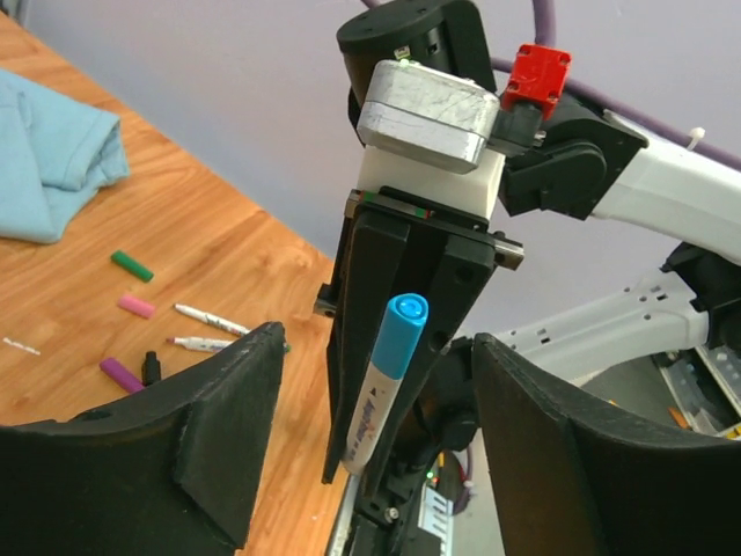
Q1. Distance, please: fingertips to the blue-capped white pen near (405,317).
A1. Distance is 0.022m.

